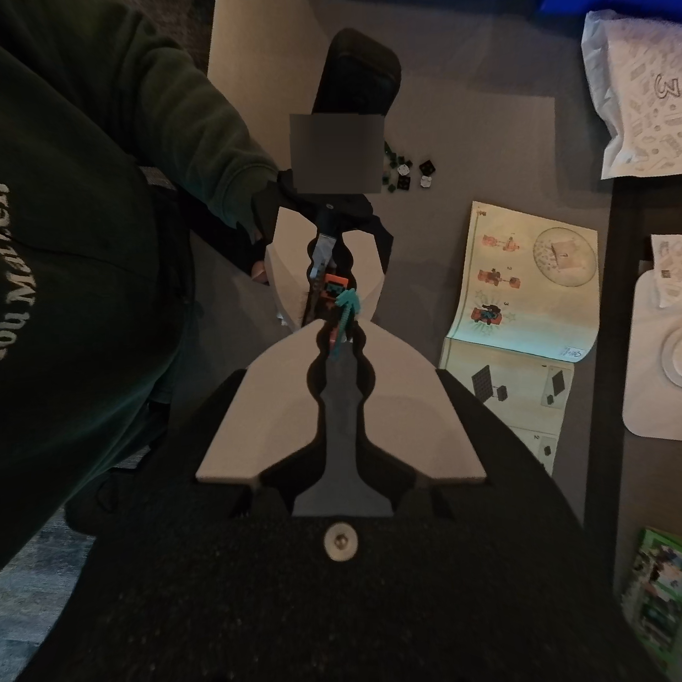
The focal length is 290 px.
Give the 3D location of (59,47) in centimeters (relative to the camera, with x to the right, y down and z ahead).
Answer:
(-22.8, -23.7, 23.1)

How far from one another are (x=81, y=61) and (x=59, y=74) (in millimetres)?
21

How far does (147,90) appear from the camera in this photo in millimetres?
272

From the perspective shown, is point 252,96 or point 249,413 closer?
point 249,413

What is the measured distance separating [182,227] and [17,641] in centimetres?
177.5

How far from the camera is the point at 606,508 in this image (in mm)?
388

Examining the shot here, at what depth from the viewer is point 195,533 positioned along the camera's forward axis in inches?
2.12

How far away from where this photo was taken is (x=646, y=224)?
1.285 feet

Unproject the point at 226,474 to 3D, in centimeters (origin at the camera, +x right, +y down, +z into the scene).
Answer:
(-2.6, 3.0, 6.4)

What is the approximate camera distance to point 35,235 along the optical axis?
21.1 cm

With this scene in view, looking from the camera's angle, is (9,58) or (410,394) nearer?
(410,394)

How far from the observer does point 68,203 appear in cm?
23.0

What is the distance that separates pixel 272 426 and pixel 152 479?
1.09 inches

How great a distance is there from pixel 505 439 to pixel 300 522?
5.3 centimetres

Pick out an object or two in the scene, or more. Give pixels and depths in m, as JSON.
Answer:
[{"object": "white paper bag", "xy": [634, 92], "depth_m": 0.352}, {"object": "white tray", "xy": [656, 369], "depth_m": 0.387}, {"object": "minifigure", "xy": [332, 290], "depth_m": 0.145}, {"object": "open instruction booklet", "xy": [517, 302], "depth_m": 0.359}]

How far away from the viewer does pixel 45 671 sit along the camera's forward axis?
4.0 cm

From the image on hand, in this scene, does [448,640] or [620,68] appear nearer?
[448,640]

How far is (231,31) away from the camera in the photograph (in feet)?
1.237
